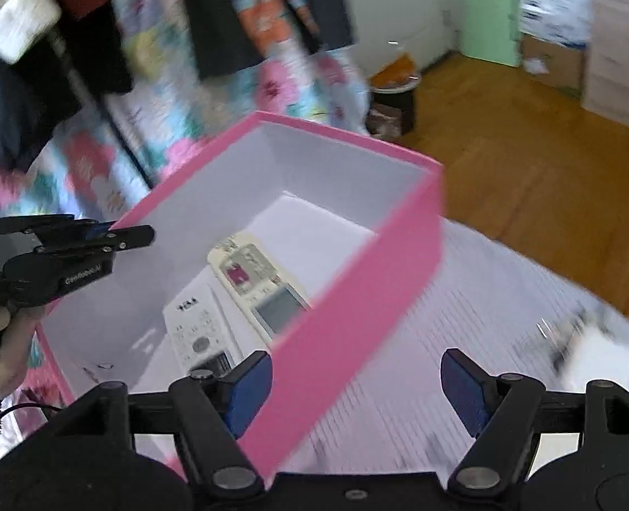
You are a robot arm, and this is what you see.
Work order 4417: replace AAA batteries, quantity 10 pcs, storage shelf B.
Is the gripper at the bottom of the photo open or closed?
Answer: The gripper is open.
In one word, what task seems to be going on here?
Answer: Sorting
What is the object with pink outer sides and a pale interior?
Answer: It is an open box.
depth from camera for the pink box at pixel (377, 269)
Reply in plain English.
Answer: Maybe 269 mm.
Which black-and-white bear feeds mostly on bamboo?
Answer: The giant panda
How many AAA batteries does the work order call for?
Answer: The work order calls for 10 pcs.
